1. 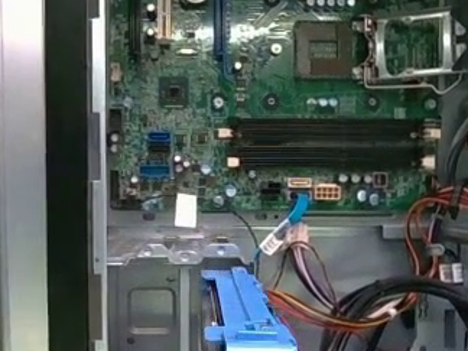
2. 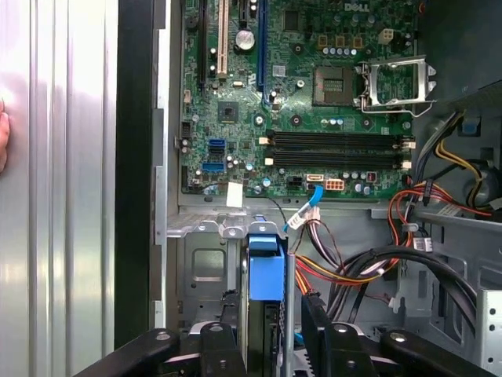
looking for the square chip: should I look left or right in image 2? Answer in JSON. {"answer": "right"}
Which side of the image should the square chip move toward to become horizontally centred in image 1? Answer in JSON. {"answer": "left"}
